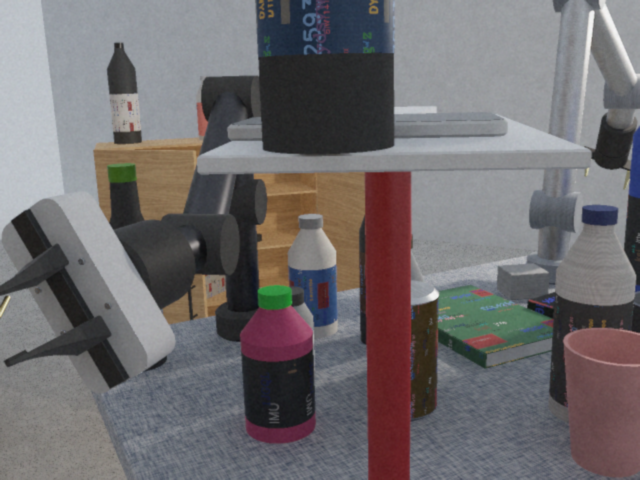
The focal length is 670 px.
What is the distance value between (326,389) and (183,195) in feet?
4.282

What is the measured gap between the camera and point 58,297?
44.6cm

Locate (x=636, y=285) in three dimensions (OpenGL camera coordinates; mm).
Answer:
(417, -60, -880)

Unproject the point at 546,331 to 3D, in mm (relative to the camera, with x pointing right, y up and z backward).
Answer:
(268, -108, -792)

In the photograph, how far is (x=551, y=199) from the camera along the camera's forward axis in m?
1.005

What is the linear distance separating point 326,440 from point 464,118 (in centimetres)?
36.4

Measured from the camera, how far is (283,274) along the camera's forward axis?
248.5 centimetres

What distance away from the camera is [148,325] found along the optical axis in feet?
1.492

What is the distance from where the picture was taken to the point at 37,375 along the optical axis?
254.9 centimetres

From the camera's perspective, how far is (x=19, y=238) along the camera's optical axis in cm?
45.4

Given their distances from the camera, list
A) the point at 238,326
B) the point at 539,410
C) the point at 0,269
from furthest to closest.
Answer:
1. the point at 0,269
2. the point at 238,326
3. the point at 539,410

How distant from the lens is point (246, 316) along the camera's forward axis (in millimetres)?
825

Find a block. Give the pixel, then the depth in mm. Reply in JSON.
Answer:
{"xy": [522, 281], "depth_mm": 950}

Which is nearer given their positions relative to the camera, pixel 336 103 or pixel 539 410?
pixel 336 103

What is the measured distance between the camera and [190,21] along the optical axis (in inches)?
193.99

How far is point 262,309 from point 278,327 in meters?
0.024

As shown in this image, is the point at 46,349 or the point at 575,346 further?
the point at 575,346

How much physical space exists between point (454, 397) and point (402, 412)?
0.895 ft
